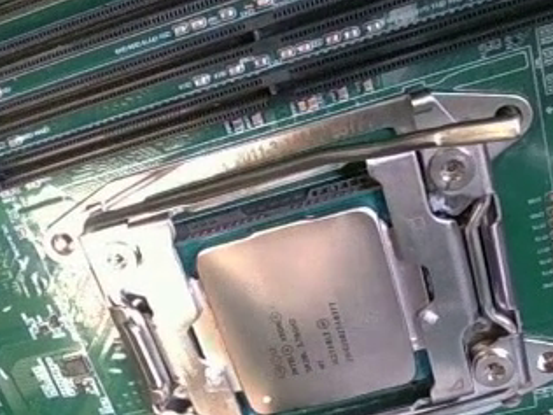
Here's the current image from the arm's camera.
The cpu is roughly 4 centimetres across.
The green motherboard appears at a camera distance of 16 centimetres.
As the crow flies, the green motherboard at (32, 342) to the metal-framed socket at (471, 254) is 10 centimetres.
